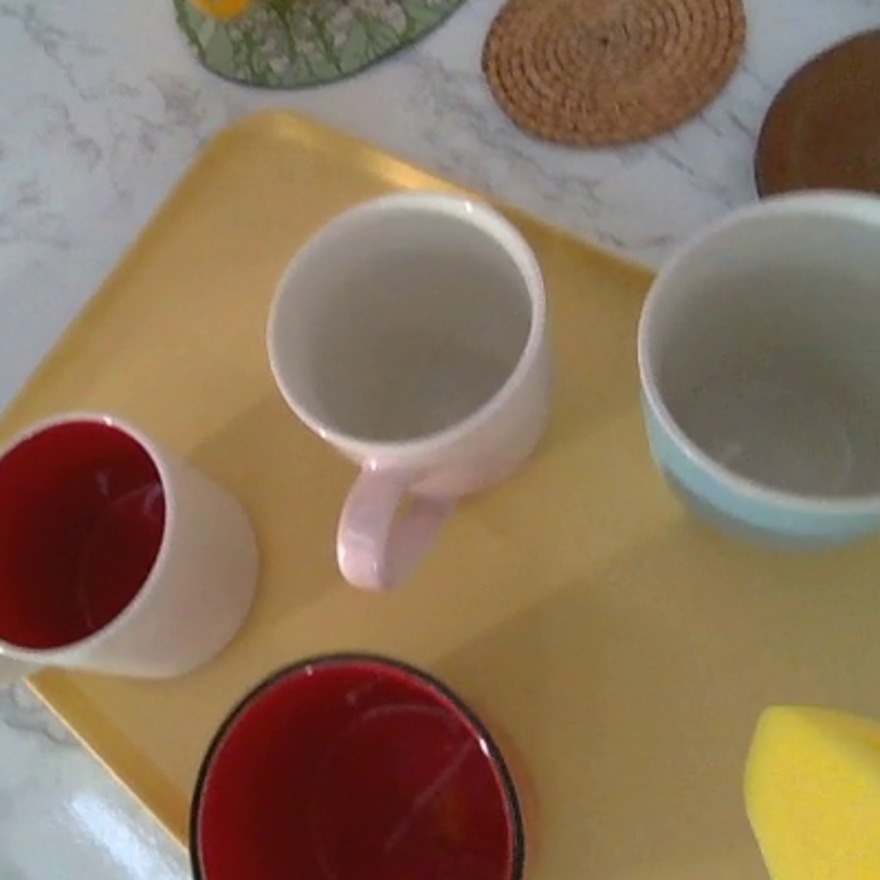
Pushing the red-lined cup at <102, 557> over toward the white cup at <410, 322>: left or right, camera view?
Right
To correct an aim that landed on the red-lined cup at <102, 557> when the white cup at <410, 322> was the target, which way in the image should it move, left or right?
Right
